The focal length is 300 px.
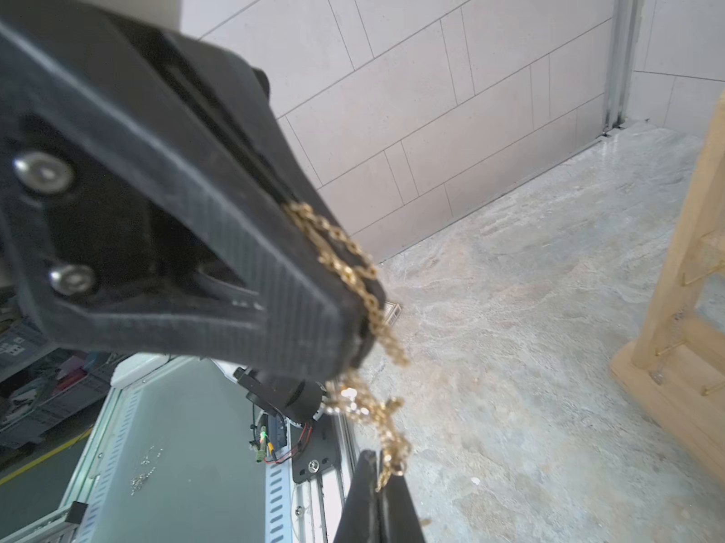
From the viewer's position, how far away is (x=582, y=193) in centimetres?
54.3

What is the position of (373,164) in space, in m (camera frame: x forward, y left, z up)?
(0.636, -0.023, 0.204)

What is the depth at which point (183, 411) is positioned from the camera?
622 millimetres

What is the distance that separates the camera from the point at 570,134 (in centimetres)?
67.6

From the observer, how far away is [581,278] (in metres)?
0.436

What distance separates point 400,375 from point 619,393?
27.0cm

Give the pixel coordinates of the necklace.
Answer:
[346, 270]

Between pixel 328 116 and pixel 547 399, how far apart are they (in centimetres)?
54.3

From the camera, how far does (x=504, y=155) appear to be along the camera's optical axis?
676mm

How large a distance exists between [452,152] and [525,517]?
592 mm

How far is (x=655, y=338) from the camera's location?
0.263m

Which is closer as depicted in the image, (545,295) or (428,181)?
(545,295)

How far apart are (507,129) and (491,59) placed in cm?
13.4

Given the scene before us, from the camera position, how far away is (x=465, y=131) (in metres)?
0.634

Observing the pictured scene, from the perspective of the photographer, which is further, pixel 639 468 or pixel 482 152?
pixel 482 152

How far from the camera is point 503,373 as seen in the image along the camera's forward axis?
39.6 centimetres

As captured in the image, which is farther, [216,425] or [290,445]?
[216,425]

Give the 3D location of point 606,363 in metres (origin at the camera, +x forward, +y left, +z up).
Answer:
(0.349, -0.295, -0.104)
